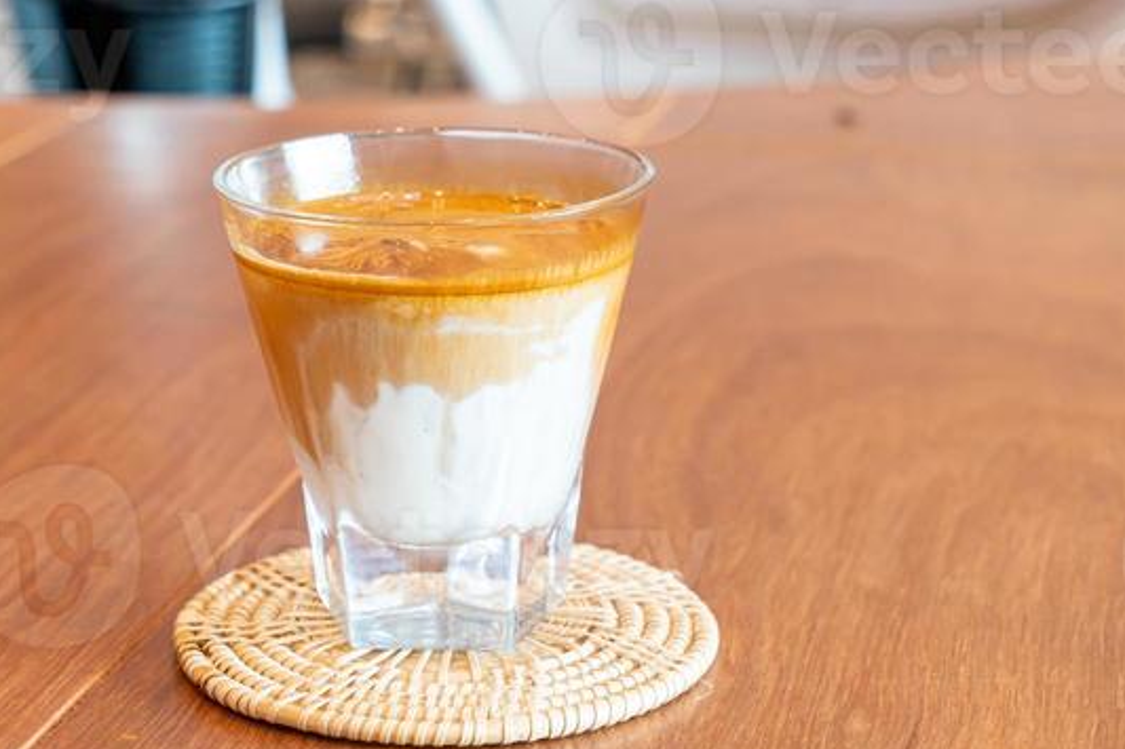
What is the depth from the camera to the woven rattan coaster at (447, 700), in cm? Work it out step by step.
Edge pixels: (174, 655), (720, 642)
True span across the view ≈ 9.2 cm
Span in the image = √((720 - 174)² + (655 - 642)²) = 546 px
Focal length ≈ 2410 px
Distance = focal length · true span / span in the image = 2410 · 9.2 / 546 = 40.6 cm
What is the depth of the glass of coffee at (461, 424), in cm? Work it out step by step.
Edge pixels: (432, 131), (432, 651)
True span across the view ≈ 8.7 cm
Span in the image = 651 - 131 = 520 px
Distance = focal length · true span / span in the image = 2410 · 8.7 / 520 = 40.3 cm
